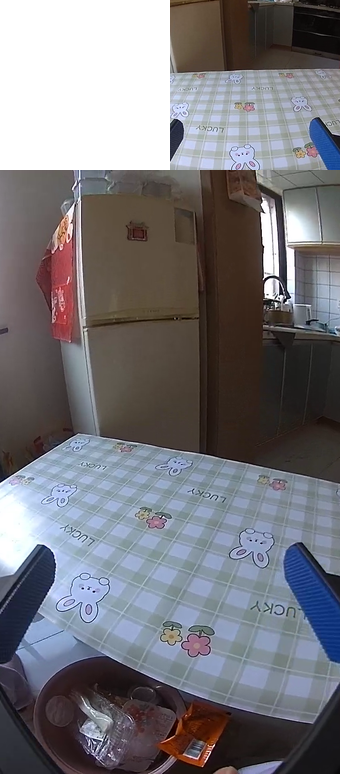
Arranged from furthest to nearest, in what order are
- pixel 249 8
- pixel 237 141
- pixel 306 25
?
pixel 306 25 > pixel 249 8 > pixel 237 141

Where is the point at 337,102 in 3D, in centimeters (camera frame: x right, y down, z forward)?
(35.5, 8.0, 60.3)

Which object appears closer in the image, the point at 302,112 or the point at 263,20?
the point at 302,112

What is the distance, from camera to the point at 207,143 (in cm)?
44.0

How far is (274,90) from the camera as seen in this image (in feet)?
2.262

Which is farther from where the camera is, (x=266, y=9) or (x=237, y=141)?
(x=266, y=9)

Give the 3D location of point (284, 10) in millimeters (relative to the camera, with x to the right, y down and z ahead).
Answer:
(479, -1144, 2210)

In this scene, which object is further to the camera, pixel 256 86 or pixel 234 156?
pixel 256 86

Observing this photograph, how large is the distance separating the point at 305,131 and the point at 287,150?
9.8 cm

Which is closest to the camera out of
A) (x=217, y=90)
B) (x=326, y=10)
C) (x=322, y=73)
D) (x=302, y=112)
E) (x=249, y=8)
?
(x=302, y=112)

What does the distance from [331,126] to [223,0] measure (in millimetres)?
1100

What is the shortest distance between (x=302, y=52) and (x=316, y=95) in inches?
77.39

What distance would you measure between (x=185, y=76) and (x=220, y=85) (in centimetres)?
22.7

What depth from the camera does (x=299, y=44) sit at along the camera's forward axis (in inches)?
95.08

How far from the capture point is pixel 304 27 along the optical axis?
222.6 centimetres

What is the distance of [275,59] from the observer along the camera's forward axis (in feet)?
7.239

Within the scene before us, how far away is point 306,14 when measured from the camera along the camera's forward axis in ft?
6.928

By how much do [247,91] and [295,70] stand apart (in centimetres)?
32.5

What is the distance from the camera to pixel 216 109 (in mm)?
577

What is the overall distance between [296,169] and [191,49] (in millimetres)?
874

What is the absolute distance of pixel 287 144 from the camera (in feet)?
1.450

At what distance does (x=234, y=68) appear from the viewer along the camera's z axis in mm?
1382

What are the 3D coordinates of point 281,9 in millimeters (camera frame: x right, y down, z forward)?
(437, -1159, 2217)
